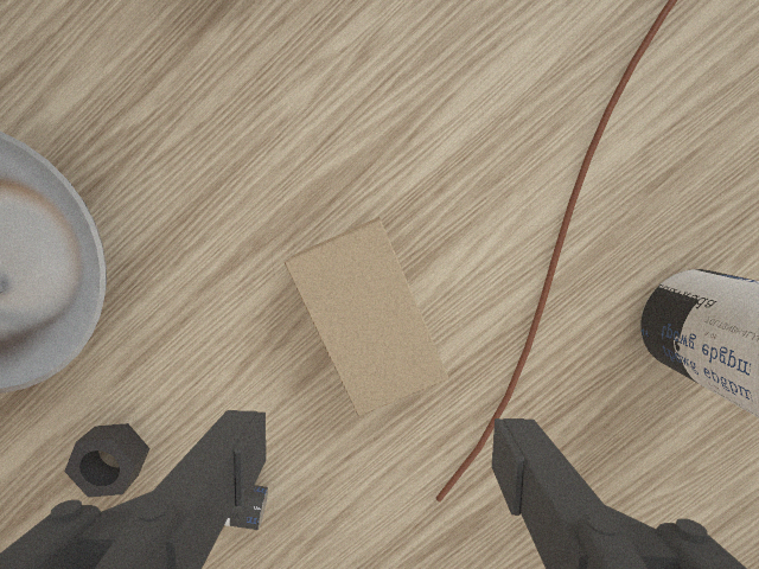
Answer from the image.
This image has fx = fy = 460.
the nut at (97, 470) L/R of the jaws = left
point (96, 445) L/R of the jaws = left
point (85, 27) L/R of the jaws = left
